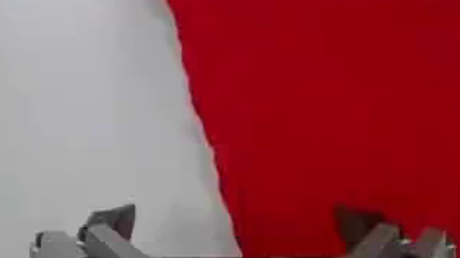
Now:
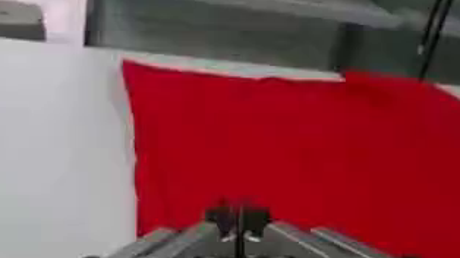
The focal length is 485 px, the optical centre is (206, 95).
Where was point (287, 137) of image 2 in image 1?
[327, 8]
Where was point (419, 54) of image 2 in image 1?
out of view
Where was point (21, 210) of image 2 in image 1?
[94, 106]
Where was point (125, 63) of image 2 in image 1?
out of view
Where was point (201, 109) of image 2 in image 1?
out of view
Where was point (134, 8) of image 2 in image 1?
out of view
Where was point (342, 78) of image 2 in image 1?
out of view
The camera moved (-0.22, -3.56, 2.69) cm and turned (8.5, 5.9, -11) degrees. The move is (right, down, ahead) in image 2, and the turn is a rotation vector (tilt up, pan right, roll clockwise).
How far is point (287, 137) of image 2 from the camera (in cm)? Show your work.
Same point in image 1: (327, 8)
Lens distortion: small
Corrected for the turn = (327, 8) rotated by (-8.5, -5.9, 11) degrees = (281, 101)
Parallax in y = 101 - 137 = -36 px
Pixels from centre = 101 - 95 = 6 px
Depth = (focal length * move down - pixels from centre * move ahead) / parallax = (485 * (-3.56) - 6 * 2.69) / (-36) = (-1726.6 - 16.14) / (-36) = -1742.74 / (-36) = 48.4 cm
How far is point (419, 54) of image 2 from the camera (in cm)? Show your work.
Same point in image 1: out of view, so can't triangulate
Estimated depth: about 141.1 cm
